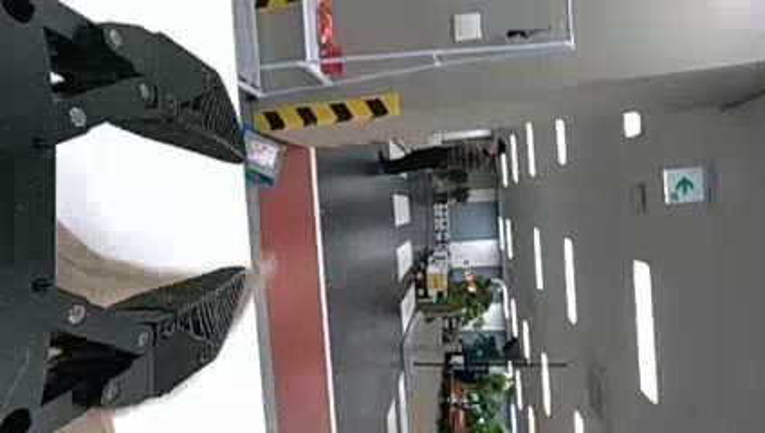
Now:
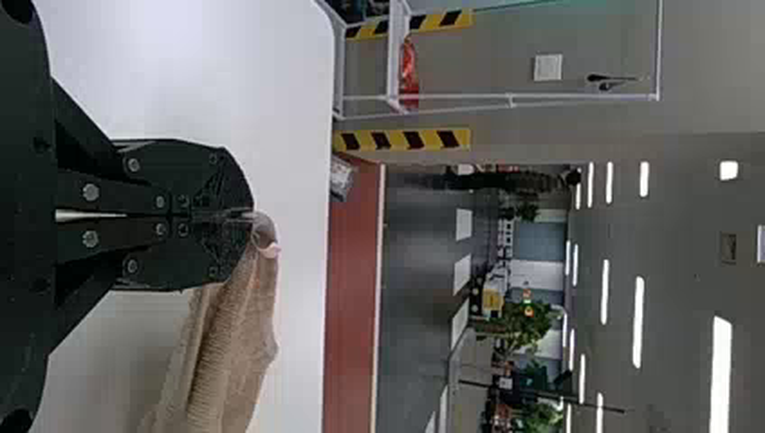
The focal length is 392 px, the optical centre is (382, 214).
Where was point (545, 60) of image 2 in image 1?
[464, 18]
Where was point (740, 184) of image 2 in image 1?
[644, 139]
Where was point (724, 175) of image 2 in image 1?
[629, 132]
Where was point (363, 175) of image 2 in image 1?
[292, 157]
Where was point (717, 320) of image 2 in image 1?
[636, 264]
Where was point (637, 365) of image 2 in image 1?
[574, 321]
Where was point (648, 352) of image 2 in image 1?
[582, 308]
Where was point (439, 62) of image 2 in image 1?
[358, 28]
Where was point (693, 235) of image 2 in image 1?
[609, 192]
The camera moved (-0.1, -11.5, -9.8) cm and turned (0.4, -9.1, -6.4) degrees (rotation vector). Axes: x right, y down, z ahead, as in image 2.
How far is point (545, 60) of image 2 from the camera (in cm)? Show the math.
In image 1: (464, 18)
Lens distortion: small
Corrected for the turn = (464, 18) rotated by (-0.4, 9.1, 6.4) degrees = (554, 26)
Disparity in y = 26 - 60 = -34 px
Pixels from centre = 26 - 214 = -188 px
Depth = (focal length * move down - pixels from centre * move ahead) / disparity = (392 * (-11.5) - (-188) * (-9.8)) / (-34) = (-4508 - 1842.4) / (-34) = -6350.4 / (-34) = 186.8 cm
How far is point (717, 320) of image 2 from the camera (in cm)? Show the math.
In image 1: (636, 264)
Lens distortion: small
Corrected for the turn = (636, 264) rotated by (-0.4, 9.1, 6.4) degrees = (727, 309)
Disparity in y = 309 - 320 = -11 px
Pixels from centre = 309 - 214 = 95 px
Depth = (focal length * move down - pixels from centre * move ahead) / disparity = (392 * (-11.5) - 95 * (-9.8)) / (-11) = (-4508 - (-931)) / (-11) = -3577 / (-11) = 325.2 cm
